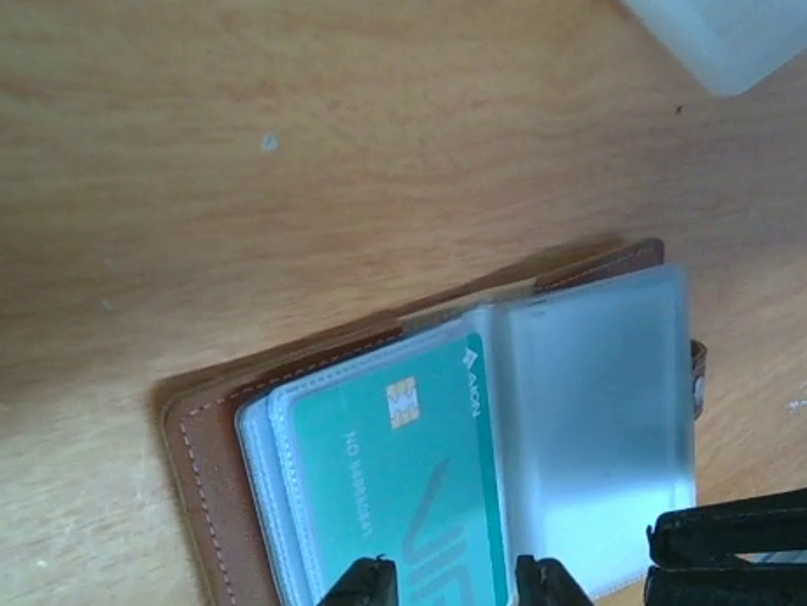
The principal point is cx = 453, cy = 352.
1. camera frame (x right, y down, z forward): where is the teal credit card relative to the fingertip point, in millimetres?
(-14, -12, 65)
